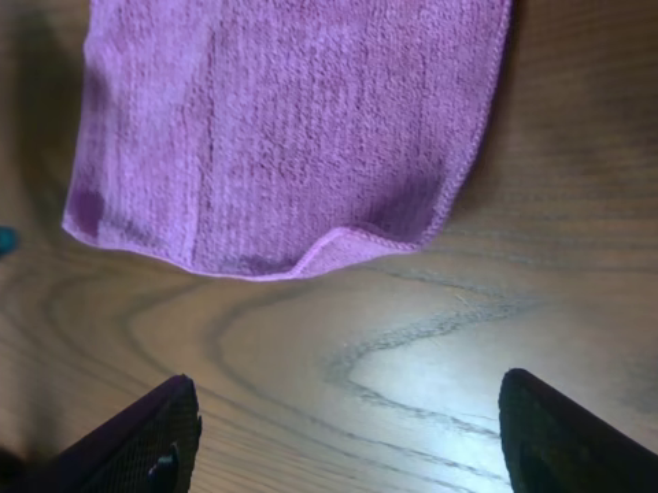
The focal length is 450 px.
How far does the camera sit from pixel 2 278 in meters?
0.437

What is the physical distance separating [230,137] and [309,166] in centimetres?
6.1

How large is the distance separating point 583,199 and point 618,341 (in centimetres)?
5.6

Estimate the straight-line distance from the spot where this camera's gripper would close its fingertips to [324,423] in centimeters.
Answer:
16.0

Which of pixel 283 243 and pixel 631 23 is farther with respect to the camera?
pixel 283 243

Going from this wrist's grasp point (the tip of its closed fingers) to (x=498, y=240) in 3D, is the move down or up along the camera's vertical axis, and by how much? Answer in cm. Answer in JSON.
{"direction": "up", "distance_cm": 3.7}

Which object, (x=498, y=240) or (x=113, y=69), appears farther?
(x=113, y=69)

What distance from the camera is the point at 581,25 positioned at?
6.48 inches

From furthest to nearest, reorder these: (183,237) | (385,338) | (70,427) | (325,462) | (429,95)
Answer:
(70,427)
(183,237)
(325,462)
(385,338)
(429,95)

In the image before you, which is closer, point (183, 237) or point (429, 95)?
point (429, 95)

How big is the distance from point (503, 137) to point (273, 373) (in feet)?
0.578

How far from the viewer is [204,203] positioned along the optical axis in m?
0.274

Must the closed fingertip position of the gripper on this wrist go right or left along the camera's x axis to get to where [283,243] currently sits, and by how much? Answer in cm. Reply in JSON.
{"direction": "left", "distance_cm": 2.7}

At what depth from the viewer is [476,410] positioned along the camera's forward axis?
0.647 feet

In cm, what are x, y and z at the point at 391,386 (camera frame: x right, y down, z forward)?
(3.1, 7.0, 21.9)

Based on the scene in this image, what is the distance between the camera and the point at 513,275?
0.185 meters

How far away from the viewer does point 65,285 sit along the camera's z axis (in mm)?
376

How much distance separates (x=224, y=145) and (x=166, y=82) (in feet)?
0.217

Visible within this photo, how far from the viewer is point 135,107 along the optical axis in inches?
12.11

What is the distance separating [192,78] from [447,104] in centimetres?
16.5

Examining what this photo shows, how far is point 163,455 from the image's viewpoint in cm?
8.0

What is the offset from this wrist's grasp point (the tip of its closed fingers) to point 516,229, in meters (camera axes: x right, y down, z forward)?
(0.076, -0.042, 0.088)

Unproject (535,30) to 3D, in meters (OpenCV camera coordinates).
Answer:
(0.082, -0.086, 0.173)

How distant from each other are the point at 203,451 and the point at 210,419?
0.083 feet

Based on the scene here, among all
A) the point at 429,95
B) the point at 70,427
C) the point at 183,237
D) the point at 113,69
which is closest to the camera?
the point at 429,95

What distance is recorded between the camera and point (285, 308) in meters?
0.251

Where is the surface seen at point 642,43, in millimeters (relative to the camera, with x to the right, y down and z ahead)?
(113, -73, 155)
